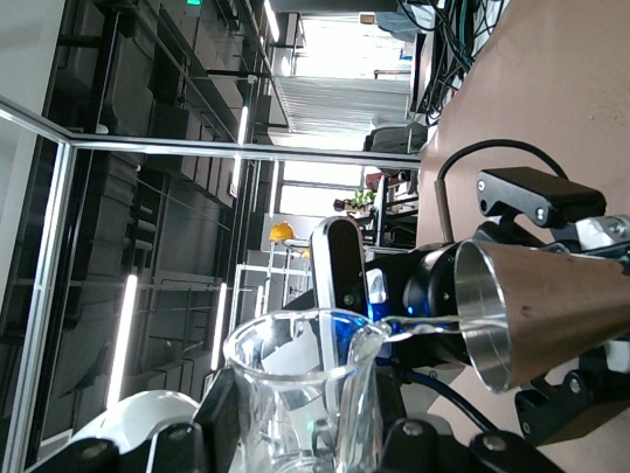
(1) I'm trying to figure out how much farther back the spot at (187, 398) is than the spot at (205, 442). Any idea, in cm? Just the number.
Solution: 39.5
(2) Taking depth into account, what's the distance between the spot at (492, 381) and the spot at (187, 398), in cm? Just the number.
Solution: 43.7
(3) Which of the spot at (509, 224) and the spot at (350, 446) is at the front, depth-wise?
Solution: spot at (350, 446)
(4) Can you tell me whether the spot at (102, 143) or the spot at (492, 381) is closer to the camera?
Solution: spot at (492, 381)
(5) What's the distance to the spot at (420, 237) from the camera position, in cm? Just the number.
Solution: 126.3
